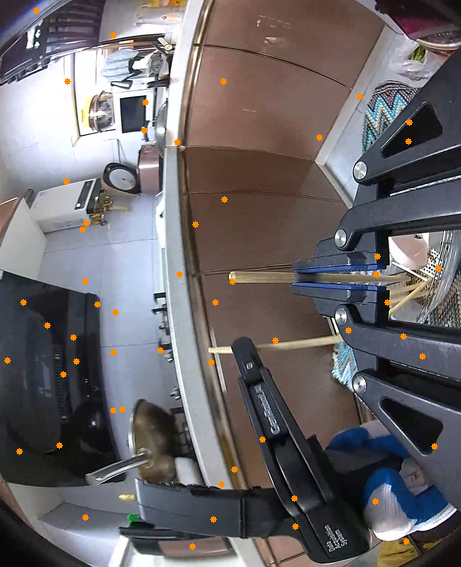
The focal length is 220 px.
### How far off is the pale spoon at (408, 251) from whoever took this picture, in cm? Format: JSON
{"estimate_cm": 14.7}

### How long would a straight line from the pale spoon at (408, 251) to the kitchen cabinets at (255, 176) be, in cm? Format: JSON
{"estimate_cm": 71.2}

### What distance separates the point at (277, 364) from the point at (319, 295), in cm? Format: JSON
{"estimate_cm": 38.9}

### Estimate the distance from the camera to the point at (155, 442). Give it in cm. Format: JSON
{"estimate_cm": 43.2}

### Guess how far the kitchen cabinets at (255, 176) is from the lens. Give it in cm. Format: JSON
{"estimate_cm": 75.6}

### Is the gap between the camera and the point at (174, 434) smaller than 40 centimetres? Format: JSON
{"estimate": false}

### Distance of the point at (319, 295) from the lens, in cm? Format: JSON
{"estimate_cm": 9.8}

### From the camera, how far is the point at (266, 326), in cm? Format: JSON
{"estimate_cm": 47.9}

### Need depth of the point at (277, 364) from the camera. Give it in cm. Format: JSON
{"estimate_cm": 44.1}

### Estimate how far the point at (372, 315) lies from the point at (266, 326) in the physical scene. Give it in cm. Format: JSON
{"estimate_cm": 42.2}

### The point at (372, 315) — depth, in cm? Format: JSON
{"estimate_cm": 6.9}

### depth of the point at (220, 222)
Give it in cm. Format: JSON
{"estimate_cm": 59.9}

